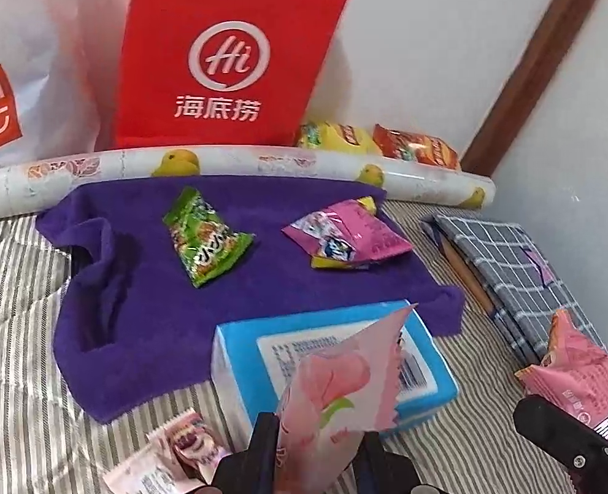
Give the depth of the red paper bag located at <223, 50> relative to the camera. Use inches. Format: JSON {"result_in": 14.1}
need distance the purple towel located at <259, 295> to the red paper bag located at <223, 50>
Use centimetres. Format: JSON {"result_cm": 26.2}
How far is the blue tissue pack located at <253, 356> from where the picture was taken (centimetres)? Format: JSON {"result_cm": 21.3}
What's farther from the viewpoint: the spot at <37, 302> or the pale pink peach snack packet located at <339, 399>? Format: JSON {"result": "spot at <37, 302>"}
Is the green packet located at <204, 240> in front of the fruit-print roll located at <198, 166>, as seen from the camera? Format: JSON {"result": true}
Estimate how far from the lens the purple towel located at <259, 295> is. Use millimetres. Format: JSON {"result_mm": 324}
